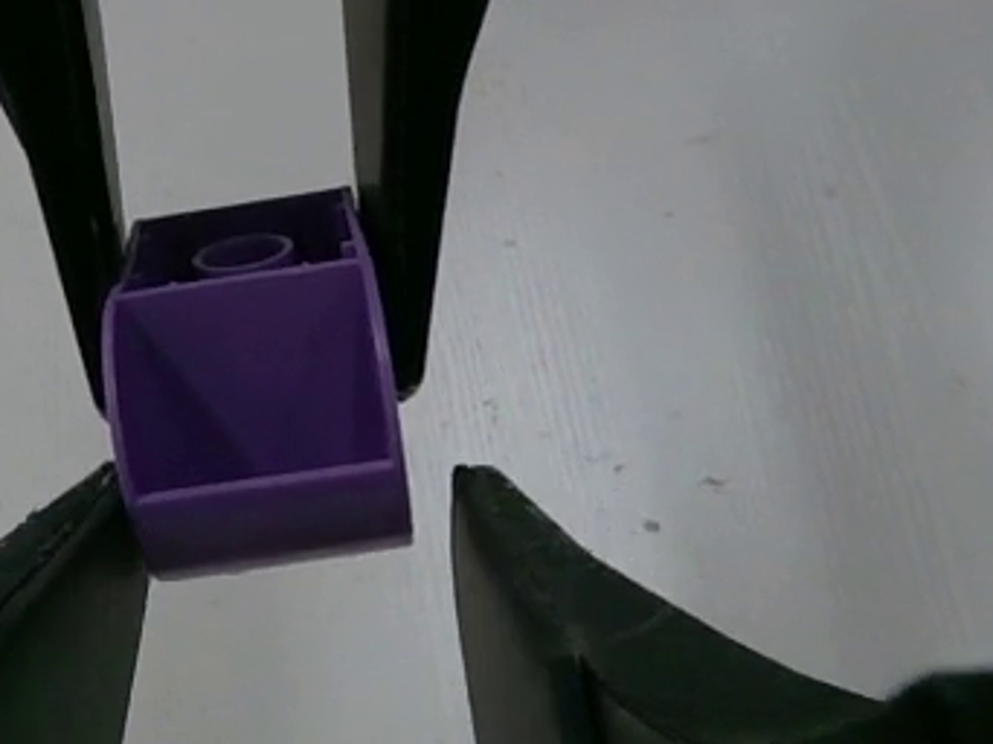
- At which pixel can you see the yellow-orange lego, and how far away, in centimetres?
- I can't find the yellow-orange lego in this picture.
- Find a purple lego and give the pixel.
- column 256, row 393
